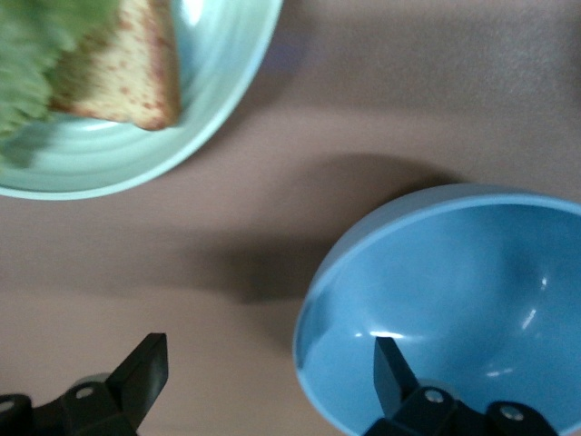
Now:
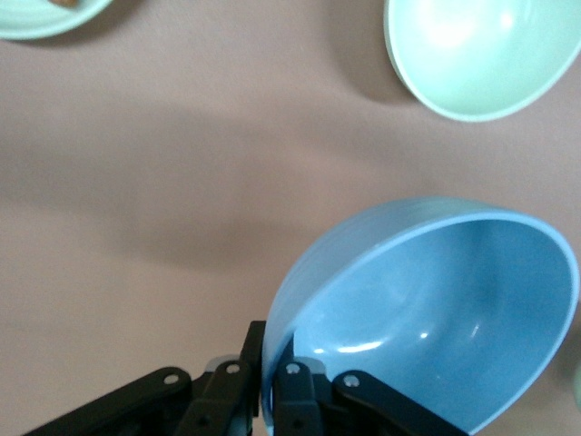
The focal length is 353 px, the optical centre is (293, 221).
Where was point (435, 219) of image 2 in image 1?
moved
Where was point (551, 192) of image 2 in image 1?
out of view
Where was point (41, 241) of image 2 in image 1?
[177, 394]
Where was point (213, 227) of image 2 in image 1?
hidden
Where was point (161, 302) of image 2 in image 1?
out of view
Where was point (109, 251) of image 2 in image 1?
[257, 397]
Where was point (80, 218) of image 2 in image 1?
[218, 368]
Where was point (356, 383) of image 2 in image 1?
on the gripper
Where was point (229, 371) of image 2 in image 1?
on the gripper
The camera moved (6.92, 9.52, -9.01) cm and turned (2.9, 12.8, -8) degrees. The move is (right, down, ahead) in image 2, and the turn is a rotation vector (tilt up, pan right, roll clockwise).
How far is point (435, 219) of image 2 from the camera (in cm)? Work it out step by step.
Same point in image 1: it moved, so can't triangulate
Depth by eye ≈ 10.4 cm
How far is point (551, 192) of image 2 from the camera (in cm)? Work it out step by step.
Same point in image 1: out of view, so can't triangulate
Depth by eye ≈ 33.3 cm
